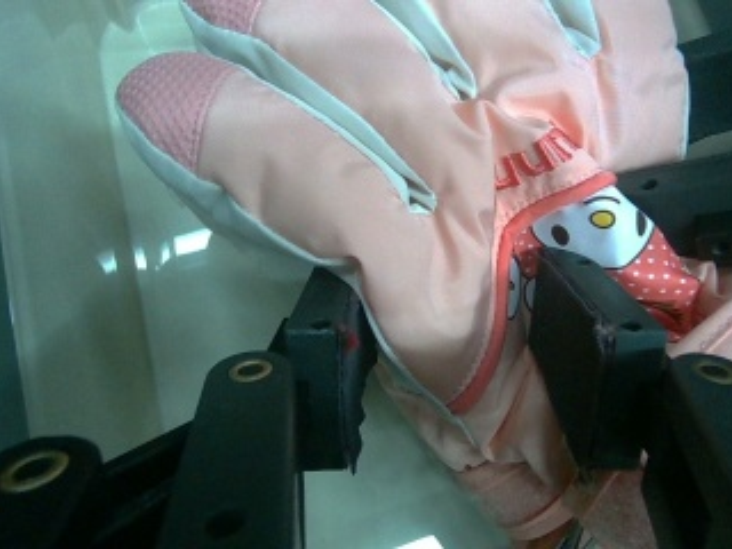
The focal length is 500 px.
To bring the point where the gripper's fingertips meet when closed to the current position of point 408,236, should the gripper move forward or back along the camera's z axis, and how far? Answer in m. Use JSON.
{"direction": "back", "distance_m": 0.025}

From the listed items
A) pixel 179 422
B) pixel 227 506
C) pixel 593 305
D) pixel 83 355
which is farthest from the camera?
pixel 179 422

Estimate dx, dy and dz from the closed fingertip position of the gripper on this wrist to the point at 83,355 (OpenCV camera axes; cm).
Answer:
(-8.0, 1.0, 0.1)

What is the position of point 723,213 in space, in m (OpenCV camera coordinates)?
(0.067, -0.011, 0.088)

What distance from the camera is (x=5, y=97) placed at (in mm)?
105

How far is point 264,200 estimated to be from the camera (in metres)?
0.084

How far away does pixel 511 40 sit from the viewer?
90 mm

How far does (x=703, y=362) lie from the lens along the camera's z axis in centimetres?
6.3

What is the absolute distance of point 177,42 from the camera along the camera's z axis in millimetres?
189

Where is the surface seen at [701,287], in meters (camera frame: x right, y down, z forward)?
(0.065, 0.002, 0.090)

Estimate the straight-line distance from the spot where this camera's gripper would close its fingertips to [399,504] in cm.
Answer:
8.2

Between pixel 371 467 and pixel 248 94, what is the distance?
12.3 cm

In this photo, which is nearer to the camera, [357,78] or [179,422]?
[357,78]

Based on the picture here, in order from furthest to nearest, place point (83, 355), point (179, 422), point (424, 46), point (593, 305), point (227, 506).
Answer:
point (179, 422)
point (83, 355)
point (424, 46)
point (593, 305)
point (227, 506)

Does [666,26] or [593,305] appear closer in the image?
[593,305]

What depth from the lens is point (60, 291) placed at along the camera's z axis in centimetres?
10.9

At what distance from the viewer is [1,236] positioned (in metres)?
0.090

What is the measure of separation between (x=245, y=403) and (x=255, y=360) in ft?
0.033

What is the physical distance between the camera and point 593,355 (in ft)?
0.220

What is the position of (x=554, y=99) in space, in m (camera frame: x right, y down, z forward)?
(0.035, -0.032, 0.089)

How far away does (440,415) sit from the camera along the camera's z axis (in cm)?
10.7

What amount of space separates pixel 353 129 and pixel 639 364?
0.060 metres

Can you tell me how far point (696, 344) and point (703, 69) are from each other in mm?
71

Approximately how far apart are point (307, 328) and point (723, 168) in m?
0.080

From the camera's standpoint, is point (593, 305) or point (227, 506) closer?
point (227, 506)

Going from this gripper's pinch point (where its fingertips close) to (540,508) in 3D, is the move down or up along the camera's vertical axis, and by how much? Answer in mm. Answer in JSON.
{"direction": "down", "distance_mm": 42}

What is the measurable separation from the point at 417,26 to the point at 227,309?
10.8 centimetres
